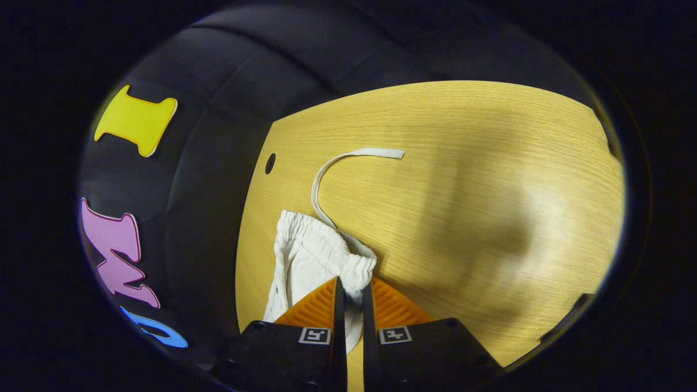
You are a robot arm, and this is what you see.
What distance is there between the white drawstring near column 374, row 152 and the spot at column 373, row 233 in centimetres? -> 9.2 cm
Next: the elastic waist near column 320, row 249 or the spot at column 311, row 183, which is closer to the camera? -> The elastic waist near column 320, row 249
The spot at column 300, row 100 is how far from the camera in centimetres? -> 49.2 cm
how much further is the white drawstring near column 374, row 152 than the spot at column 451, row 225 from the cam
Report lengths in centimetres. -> 6.5 cm
